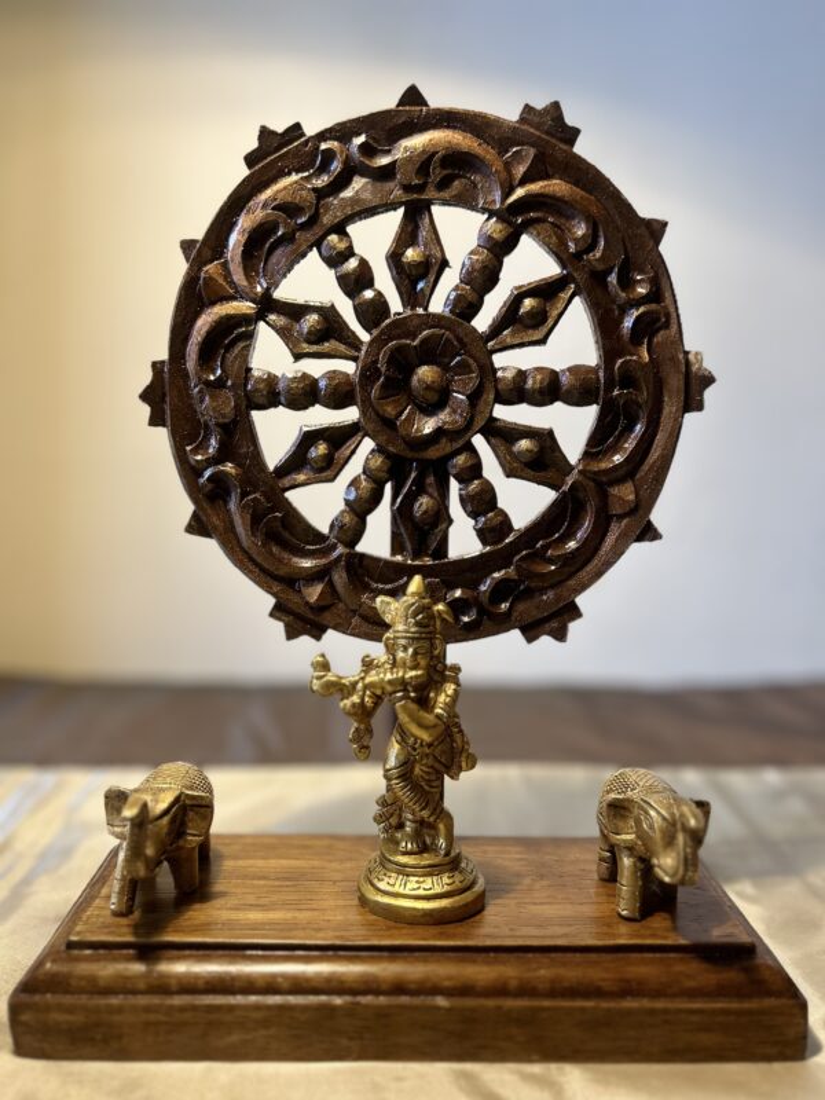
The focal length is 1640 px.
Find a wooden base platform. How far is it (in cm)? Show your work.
Pixel: (406, 978)
Edge pixels: (32, 967), (796, 989)
Size in pixels = sqrt((796 - 32)^2 + (989 - 967)^2) = 764 px
Actual size ≈ 18.7 cm
Distance from the camera = focal length * actual size / size in pixels = 1640 * 18.7 / 764 = 40.1 cm
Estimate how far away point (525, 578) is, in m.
0.44
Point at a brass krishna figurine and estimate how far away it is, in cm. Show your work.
Pixel: (411, 762)
Edge pixels: (409, 583), (425, 921)
Size in pixels = sqrt((425 - 409)^2 + (921 - 583)^2) = 338 px
Actual size ≈ 8.6 cm
Distance from the camera = focal length * actual size / size in pixels = 1640 * 8.6 / 338 = 41.7 cm
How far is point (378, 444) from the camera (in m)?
0.43
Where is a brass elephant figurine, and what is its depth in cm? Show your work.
Pixel: (160, 829)
Edge pixels: (118, 915), (190, 765)
Size in pixels = sqrt((190 - 118)^2 + (915 - 765)^2) = 166 px
Actual size ≈ 4.2 cm
Distance from the camera = focal length * actual size / size in pixels = 1640 * 4.2 / 166 = 41.5 cm
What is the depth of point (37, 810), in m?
0.55
